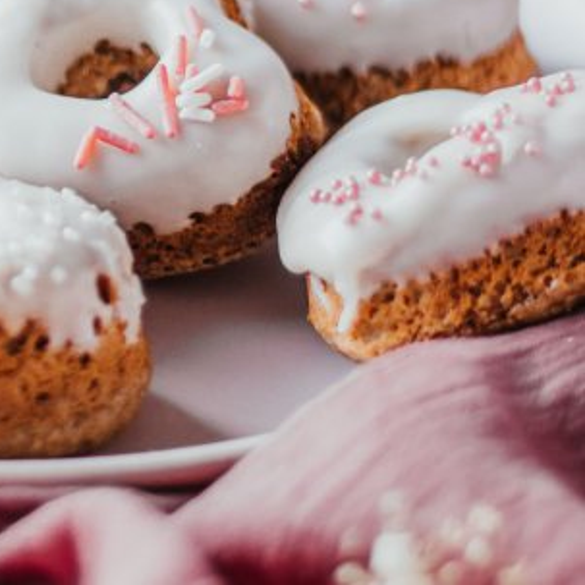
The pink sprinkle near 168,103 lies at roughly 48.7 cm from the camera.
